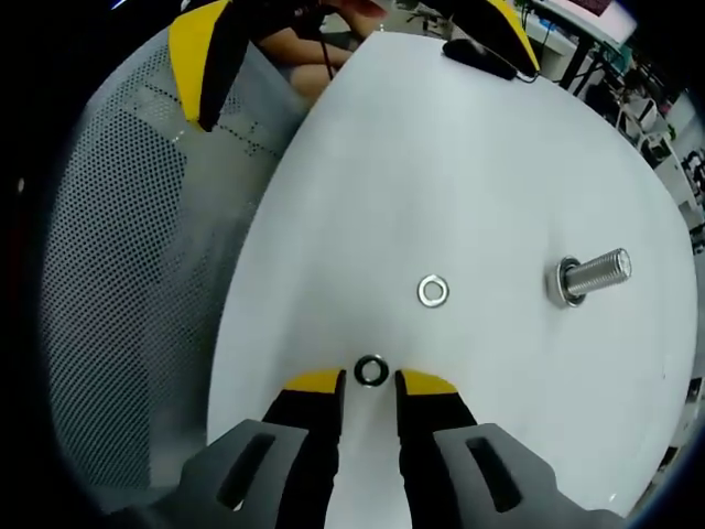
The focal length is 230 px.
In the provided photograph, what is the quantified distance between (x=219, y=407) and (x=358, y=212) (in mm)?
166

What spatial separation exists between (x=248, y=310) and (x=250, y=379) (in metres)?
0.045

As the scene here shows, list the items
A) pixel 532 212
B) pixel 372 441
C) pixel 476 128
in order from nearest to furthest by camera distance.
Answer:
1. pixel 372 441
2. pixel 532 212
3. pixel 476 128

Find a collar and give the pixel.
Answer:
[568,280]

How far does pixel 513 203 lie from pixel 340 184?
13.0 cm

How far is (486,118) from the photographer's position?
0.169 m

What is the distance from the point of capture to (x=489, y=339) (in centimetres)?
12.3

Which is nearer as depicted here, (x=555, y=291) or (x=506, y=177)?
(x=555, y=291)

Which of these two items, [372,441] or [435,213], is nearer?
[372,441]

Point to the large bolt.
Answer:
(589,276)

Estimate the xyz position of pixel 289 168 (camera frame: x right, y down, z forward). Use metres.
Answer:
(-0.055, -0.078, 0.161)

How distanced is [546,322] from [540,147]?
6.79 inches

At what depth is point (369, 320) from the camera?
0.428 feet

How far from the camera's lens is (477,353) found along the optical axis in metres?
0.121

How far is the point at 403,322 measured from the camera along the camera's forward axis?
12.9 centimetres

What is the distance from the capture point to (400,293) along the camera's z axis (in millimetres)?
133

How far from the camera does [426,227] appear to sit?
0.143 metres

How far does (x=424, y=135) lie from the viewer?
16.3 cm

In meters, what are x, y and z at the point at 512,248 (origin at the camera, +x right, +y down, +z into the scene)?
(0.104, -0.015, 0.136)
